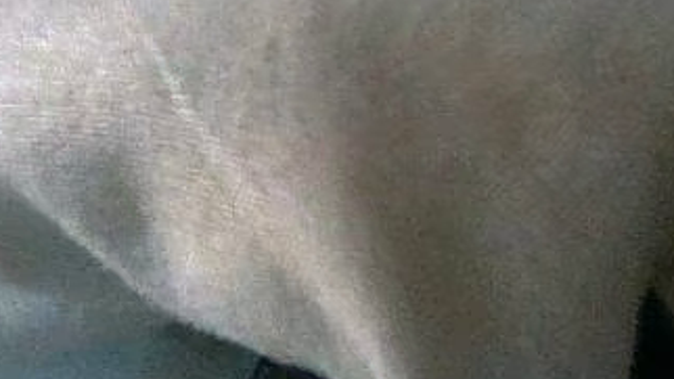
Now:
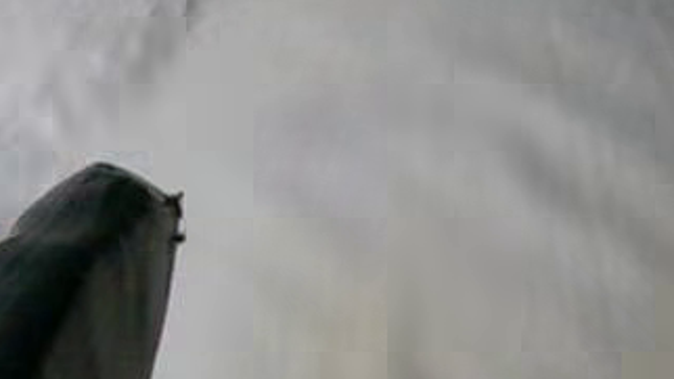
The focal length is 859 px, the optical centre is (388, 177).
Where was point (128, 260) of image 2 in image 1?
on the gripper
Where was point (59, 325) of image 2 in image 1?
on the gripper
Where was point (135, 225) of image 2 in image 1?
on the gripper
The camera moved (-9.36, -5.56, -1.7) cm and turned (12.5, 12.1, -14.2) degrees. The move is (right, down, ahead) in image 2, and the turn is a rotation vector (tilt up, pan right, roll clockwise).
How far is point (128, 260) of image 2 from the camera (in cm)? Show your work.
Match in image 1: it moves with the camera, so can't triangulate
Depth ≈ 8.5 cm
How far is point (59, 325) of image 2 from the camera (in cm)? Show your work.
Match in image 1: it moves with the camera, so can't triangulate
Depth ≈ 6.9 cm
